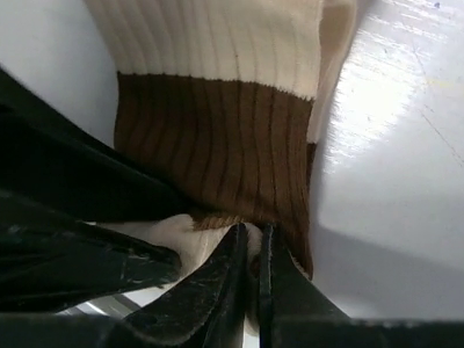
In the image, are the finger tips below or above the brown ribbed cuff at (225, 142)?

Below.

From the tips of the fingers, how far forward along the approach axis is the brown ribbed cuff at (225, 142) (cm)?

2.2 centimeters.

